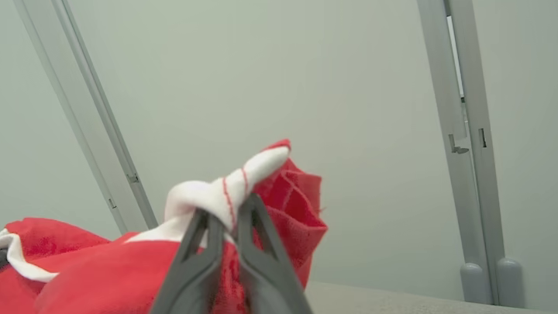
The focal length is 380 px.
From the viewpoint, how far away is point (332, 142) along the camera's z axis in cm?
81.7

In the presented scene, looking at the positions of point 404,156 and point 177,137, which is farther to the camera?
point 177,137

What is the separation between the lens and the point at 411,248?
81.7 centimetres

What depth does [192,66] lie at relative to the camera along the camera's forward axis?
0.93 meters

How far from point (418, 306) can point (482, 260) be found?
325 mm

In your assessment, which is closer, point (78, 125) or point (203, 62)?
point (203, 62)

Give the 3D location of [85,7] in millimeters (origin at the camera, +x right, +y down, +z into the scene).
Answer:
(-545, -428, 1028)

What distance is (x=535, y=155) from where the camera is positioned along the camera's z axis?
0.66 metres

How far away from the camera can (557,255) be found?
703mm

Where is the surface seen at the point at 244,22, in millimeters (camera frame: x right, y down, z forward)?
(-73, -284, 817)

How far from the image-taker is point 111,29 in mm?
1013

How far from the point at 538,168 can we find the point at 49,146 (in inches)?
45.48

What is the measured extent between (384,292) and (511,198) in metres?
0.32

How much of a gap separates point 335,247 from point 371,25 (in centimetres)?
48.6

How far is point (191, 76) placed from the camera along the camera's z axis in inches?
37.04

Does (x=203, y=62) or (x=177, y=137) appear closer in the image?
(x=203, y=62)

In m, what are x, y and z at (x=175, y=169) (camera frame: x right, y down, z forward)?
(-0.303, 0.037, 1.100)

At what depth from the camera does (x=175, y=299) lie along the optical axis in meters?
0.07

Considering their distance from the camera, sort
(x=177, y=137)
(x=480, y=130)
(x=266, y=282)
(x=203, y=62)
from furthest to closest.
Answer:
(x=177, y=137) → (x=203, y=62) → (x=480, y=130) → (x=266, y=282)

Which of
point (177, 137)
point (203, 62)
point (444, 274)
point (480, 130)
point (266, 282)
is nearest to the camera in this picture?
point (266, 282)

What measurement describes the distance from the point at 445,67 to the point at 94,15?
892mm

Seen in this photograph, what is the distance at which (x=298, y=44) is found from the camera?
0.78 m

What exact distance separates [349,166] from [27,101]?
2.999 ft
